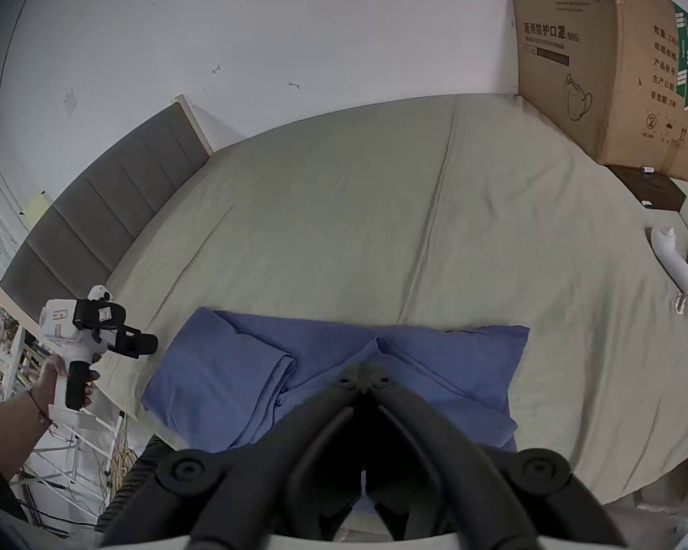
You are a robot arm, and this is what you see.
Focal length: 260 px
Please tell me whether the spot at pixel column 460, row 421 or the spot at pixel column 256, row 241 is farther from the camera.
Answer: spot at pixel column 256, row 241
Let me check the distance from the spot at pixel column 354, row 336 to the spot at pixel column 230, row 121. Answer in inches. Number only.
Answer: 49.4
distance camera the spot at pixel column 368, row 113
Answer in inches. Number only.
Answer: 31.5
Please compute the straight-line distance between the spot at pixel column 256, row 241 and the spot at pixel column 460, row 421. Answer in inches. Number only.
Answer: 17.3
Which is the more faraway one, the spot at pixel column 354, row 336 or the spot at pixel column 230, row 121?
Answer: spot at pixel column 230, row 121
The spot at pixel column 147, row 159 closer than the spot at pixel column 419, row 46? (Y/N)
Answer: N.
